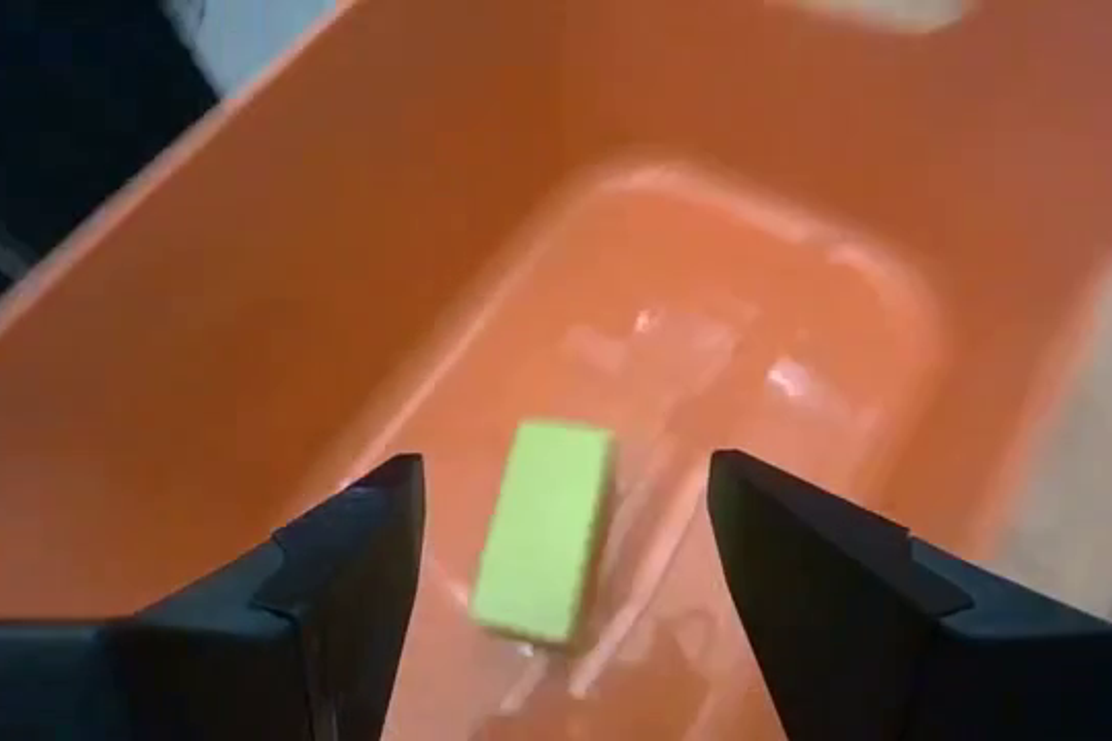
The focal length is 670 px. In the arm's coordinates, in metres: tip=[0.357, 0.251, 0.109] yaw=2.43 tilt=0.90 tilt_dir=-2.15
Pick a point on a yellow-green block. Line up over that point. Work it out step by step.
Yellow-green block: pixel (544, 534)
Where the gripper would land: (597, 622)
Gap right in the image: about -0.013 m
Gap up in the image: about 0.020 m
Image right, in the arm's axes = (cos(yaw), sin(yaw)) = (cos(2.43), sin(2.43)) = (-0.757, 0.653)
Image up, in the arm's axes = (-sin(yaw), cos(yaw)) = (-0.653, -0.757)
Move = gap right * image right + gap up * image up = -0.013 * (-0.757, 0.653) + 0.020 * (-0.653, -0.757) = (-0.003, -0.024) m
Goal = tip + move = (0.357, 0.251) + (-0.003, -0.024) = (0.354, 0.227) m
Distance to move = sqrt((-0.003)^2 + (-0.024)^2) = 0.024 m
Lined up to begin with (within 0.02 m)? 0.024 >= 0.02, so no
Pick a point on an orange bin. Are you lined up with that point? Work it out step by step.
Orange bin: pixel (709, 225)
Where the gripper would land: (597, 622)
Gap right in the image: about 0.053 m
Gap up in the image: about 0.146 m
Image right, in the arm's axes = (cos(yaw), sin(yaw)) = (cos(2.43), sin(2.43)) = (-0.757, 0.653)
Image up, in the arm's axes = (-sin(yaw), cos(yaw)) = (-0.653, -0.757)
Move = gap right * image right + gap up * image up = 0.053 * (-0.757, 0.653) + 0.146 * (-0.653, -0.757) = (-0.135, -0.076) m
Goal = tip + move = (0.357, 0.251) + (-0.135, -0.076) = (0.222, 0.175) m
Distance to move = sqrt((-0.135)^2 + (-0.076)^2) = 0.155 m
Lined up (within 0.02 m)? 0.155 >= 0.02, so no
